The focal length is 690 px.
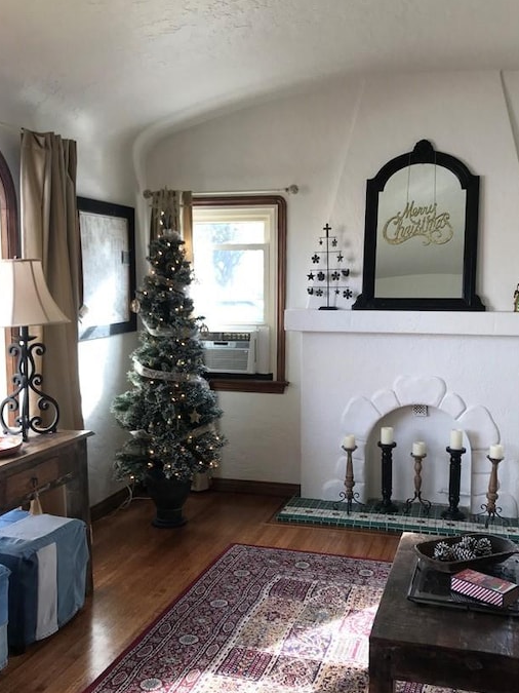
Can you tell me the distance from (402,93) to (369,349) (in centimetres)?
170

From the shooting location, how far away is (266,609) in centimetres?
331

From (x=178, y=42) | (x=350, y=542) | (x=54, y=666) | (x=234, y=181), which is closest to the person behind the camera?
(x=54, y=666)

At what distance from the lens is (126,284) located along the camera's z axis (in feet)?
16.4

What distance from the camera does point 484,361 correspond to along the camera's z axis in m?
4.49

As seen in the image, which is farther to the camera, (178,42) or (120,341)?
(120,341)

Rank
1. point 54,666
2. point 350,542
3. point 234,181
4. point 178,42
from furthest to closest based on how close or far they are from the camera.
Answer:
1. point 234,181
2. point 350,542
3. point 178,42
4. point 54,666

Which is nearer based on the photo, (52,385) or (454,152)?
(52,385)

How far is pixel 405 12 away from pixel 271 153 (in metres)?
1.69

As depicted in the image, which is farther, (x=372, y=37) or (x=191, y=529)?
(x=191, y=529)

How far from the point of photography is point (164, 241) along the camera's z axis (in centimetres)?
440

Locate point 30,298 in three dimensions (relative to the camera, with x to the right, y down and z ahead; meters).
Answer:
(-1.03, -0.21, 3.13)

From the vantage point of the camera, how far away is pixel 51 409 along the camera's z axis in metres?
3.81

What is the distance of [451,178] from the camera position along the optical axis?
14.9ft

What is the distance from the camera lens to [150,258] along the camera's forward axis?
443cm

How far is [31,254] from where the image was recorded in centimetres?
367

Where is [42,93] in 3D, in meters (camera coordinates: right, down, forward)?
(-1.14, -1.33, 3.73)

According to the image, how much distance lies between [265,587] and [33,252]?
6.97 ft

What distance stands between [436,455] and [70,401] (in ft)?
8.03

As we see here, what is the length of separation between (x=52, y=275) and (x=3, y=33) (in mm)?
1231

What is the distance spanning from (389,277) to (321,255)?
1.65 feet

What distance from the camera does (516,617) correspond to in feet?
6.96

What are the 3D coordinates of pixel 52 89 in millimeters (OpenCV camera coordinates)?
(-1093, -1356, 3736)
